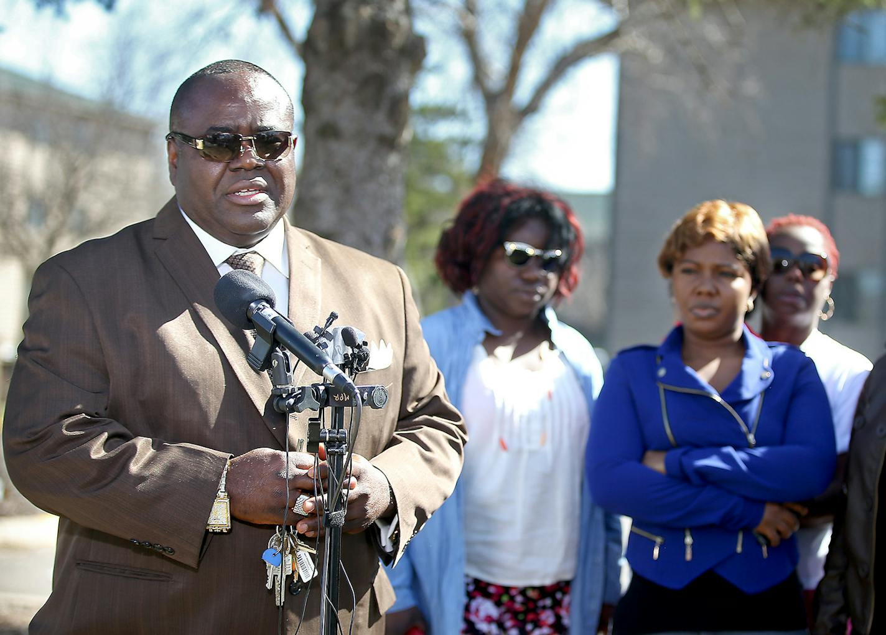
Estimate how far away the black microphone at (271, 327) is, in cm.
230.1
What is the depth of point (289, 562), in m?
2.600
